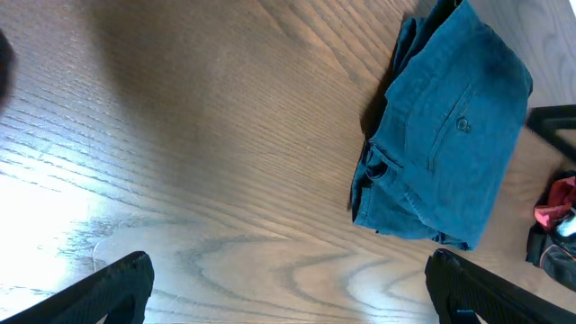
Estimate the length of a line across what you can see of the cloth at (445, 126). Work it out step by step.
Real span ≈ 28.0 cm
Opposite edges: (410, 238), (479, 21)
Span in pixels = sqrt((479 - 410)^2 + (238 - 21)^2) = 228 px
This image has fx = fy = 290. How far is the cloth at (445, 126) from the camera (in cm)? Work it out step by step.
Depth = focal length * real span / span in pixels = 290 * 28.0 / 228 = 35.6 cm
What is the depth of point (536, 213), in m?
0.66
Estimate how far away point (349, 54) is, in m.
0.30
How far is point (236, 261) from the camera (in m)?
0.29
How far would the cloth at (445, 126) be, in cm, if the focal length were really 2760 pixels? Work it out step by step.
Depth = focal length * real span / span in pixels = 2760 * 28.0 / 228 = 338.9 cm
